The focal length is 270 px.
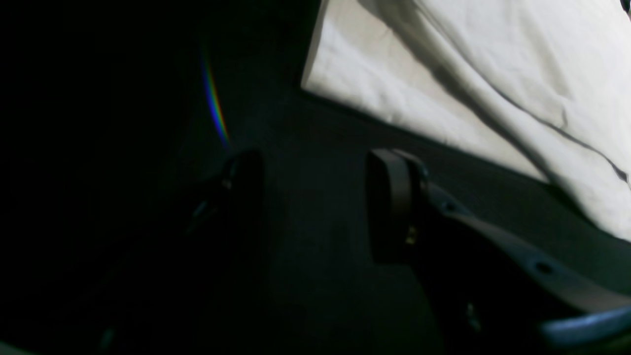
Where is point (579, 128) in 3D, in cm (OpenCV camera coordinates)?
(24.4, -4.9, 24.9)

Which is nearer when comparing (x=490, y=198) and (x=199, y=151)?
(x=199, y=151)

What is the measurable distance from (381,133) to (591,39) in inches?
10.54

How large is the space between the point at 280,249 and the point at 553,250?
231 millimetres

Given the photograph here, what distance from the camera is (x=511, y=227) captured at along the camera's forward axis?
0.216 m

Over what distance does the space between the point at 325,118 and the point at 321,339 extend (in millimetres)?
142

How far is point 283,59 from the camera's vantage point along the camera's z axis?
0.572ft

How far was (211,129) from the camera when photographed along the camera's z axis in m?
0.159

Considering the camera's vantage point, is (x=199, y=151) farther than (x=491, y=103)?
No

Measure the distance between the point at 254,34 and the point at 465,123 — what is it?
0.553 feet

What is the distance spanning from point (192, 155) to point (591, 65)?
0.374 metres

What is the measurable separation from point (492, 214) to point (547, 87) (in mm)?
136

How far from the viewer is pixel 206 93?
160 millimetres

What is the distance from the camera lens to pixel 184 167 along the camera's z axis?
15.4 cm

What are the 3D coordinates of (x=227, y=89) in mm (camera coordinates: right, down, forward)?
(-57, -55, 164)

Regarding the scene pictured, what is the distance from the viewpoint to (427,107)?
7.97 inches

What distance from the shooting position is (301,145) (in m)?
0.174

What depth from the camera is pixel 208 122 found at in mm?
159

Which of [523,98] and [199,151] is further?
[523,98]

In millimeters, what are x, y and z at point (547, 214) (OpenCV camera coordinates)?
(195, 29, 227)

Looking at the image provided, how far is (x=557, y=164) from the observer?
0.232 meters
